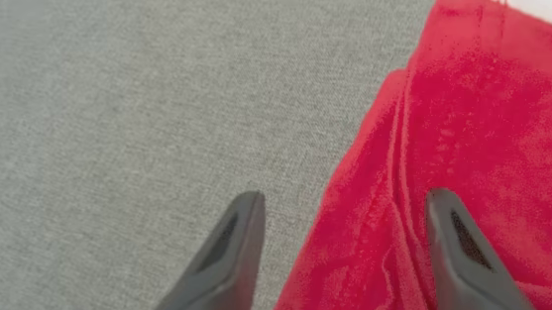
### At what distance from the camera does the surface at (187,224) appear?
Roughly 7.5in

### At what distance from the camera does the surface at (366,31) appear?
Roughly 8.1in

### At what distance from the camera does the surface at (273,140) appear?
Roughly 7.6in

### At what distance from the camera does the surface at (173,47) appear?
Roughly 9.8in

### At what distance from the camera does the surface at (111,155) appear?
Roughly 8.9in

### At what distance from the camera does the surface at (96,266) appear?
Roughly 7.8in

